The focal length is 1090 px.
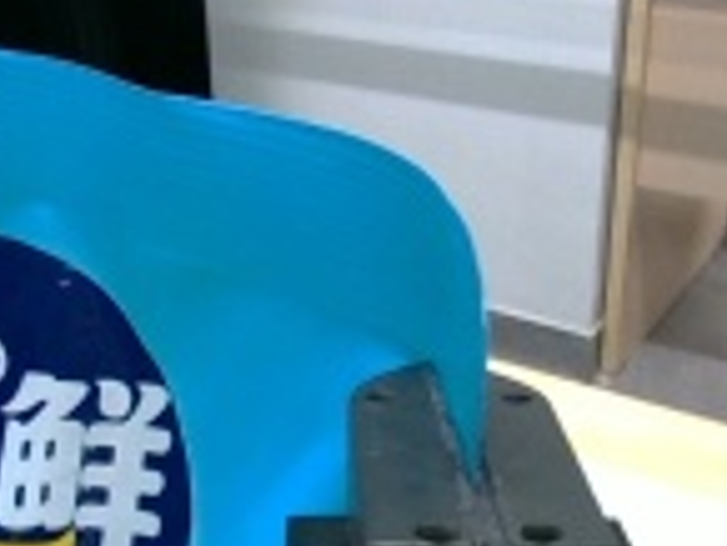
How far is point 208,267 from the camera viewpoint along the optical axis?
0.440ft

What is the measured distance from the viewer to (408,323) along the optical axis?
0.121m

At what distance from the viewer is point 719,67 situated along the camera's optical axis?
147.6 cm

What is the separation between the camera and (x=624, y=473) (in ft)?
1.692

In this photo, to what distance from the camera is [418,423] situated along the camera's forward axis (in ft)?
0.330

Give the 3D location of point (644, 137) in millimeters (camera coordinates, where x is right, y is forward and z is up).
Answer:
(395, 1569, 187)

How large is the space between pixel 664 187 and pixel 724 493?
1118 mm

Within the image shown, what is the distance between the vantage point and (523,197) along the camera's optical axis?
166.3 centimetres

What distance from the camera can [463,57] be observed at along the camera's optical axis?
162.8 centimetres

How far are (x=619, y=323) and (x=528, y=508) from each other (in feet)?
5.399

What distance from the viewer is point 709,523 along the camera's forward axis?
479 millimetres

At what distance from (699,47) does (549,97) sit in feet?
0.698

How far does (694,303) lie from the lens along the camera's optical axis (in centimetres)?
192.6

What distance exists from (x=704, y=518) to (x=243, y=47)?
147.2 cm

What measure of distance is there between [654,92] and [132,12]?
2.450 ft

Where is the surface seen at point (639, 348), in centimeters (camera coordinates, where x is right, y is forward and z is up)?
(45.3, 179.7, -12.6)

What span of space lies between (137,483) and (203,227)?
49 millimetres

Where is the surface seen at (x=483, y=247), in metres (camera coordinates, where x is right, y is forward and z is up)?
(0.190, 1.739, 0.036)
